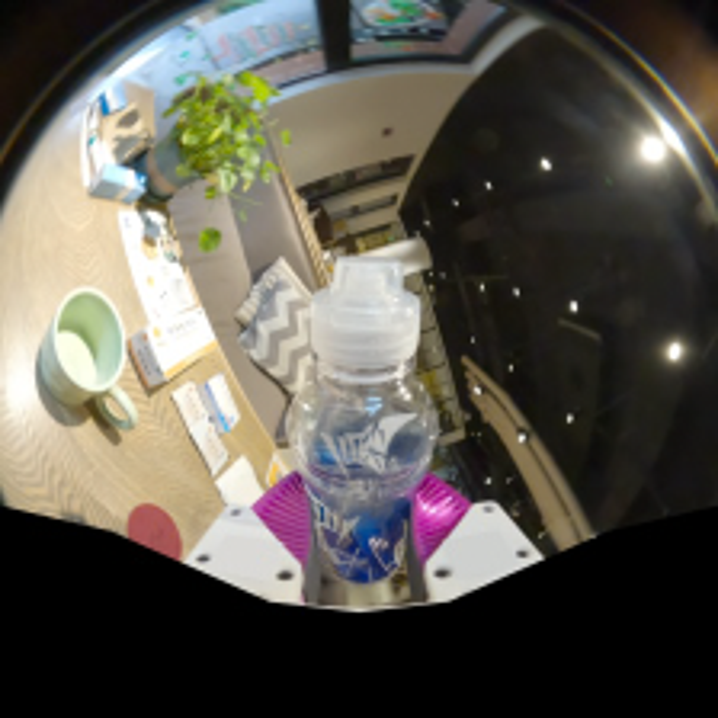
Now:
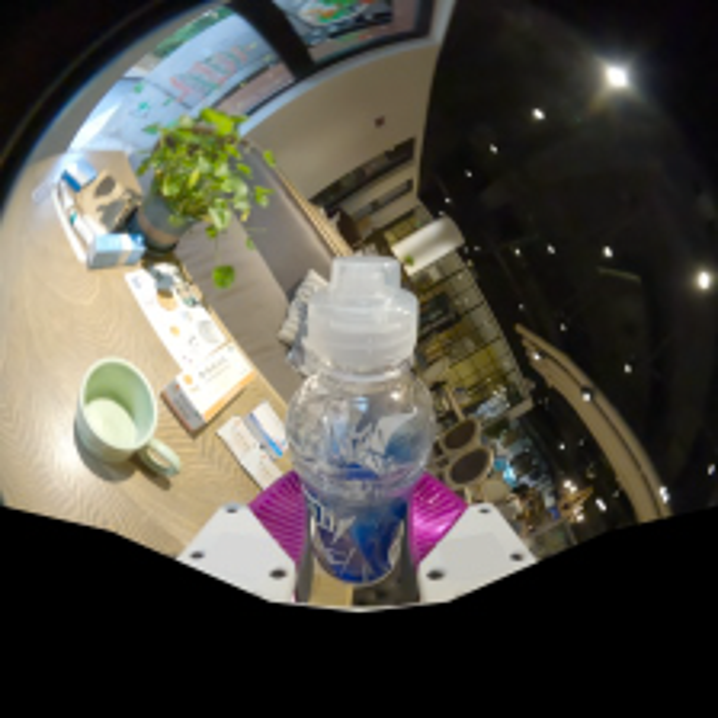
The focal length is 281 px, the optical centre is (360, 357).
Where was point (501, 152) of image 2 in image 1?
[496, 191]
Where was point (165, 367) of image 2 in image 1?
[134, 315]
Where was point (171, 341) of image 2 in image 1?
[145, 291]
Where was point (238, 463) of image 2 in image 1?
[187, 430]
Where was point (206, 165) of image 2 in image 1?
[229, 126]
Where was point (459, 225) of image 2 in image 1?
[431, 249]
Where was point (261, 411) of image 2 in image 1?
[215, 383]
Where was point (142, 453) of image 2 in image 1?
[99, 400]
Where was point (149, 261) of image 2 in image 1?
[143, 205]
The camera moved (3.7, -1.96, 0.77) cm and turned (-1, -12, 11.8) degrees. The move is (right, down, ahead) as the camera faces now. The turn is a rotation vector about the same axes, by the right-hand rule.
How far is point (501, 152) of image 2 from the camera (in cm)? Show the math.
Same point in image 1: (496, 191)
Lens distortion: too large to triangulate
Depth by eye: about 233.0 cm
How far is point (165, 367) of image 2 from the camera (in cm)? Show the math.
Same point in image 1: (134, 315)
Lens distortion: too large to triangulate
Depth by eye: about 35.5 cm
